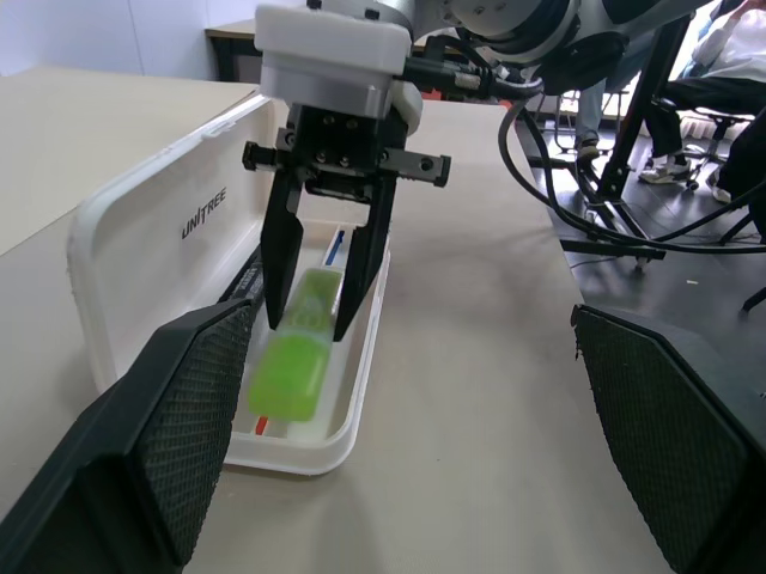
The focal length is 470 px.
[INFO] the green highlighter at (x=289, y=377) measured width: 3 cm
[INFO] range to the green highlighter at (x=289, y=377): 21 cm
